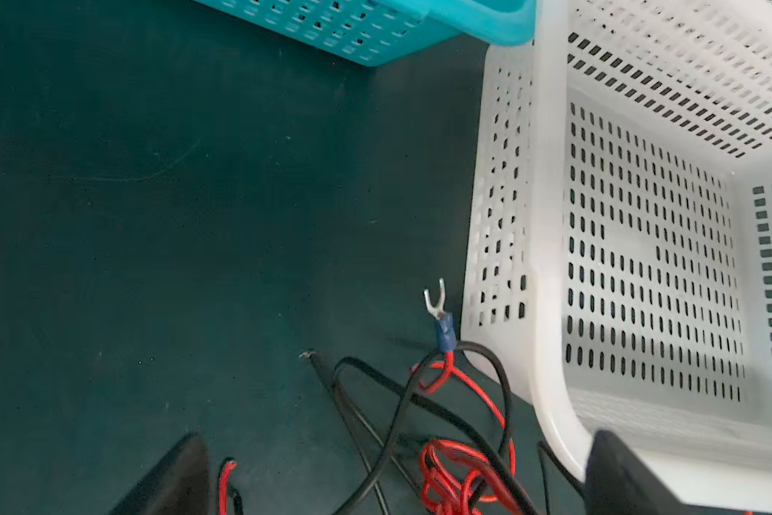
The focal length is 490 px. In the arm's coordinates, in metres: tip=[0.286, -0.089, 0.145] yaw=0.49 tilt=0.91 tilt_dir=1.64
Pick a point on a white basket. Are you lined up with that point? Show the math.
White basket: pixel (693, 178)
Spot straight below the gripper: (235, 418)
Offset right in the picture ≈ 0.349 m
Offset up in the picture ≈ 0.155 m
Picture right, in the arm's axes = (cos(yaw), sin(yaw)) = (cos(0.49), sin(0.49)) = (0.882, 0.471)
Picture up, in the arm's axes = (-sin(yaw), cos(yaw)) = (-0.471, 0.882)
Move = offset right · picture right + offset up · picture up = 0.349 · (0.882, 0.471) + 0.155 · (-0.471, 0.882) = (0.235, 0.301) m
Target = tip + move = (0.286, -0.089) + (0.235, 0.301) = (0.521, 0.212) m
Distance to move = √(0.235² + 0.301²) = 0.382 m
Lined up (within 0.02 m)? 0.382 ≥ 0.02, so no
